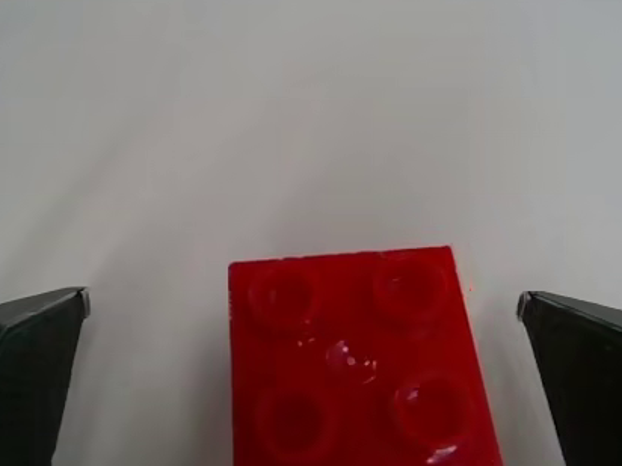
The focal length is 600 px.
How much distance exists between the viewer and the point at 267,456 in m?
0.07

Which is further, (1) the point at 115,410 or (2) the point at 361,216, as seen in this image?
(2) the point at 361,216

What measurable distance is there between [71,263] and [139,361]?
0.090 ft

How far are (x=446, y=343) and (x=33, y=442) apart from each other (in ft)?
0.18

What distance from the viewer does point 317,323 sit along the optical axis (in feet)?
0.25

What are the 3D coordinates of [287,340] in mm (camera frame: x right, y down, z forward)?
(-3, 14, 75)

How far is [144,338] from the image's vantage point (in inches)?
4.22

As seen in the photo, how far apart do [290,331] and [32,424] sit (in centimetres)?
3.6

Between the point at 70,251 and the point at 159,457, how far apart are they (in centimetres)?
4.7

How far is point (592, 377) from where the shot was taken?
8.1cm

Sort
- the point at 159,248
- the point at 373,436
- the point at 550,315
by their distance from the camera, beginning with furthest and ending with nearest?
the point at 159,248 > the point at 550,315 > the point at 373,436

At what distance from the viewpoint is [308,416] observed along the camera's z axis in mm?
71

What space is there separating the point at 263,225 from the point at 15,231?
5.2 centimetres

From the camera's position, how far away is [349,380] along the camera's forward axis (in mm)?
73

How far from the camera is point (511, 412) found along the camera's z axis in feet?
0.32

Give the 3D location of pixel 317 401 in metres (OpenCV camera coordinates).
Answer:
(0.001, 0.020, 0.071)

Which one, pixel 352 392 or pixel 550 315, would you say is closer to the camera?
pixel 352 392

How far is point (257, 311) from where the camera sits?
76 mm

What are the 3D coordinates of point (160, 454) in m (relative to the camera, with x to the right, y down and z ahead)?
(-0.025, 0.037, 0.096)

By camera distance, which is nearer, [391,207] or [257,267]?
[257,267]

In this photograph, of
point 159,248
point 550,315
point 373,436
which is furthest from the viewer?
point 159,248

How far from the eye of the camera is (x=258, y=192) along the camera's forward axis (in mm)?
129

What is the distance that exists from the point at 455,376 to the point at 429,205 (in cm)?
6.2
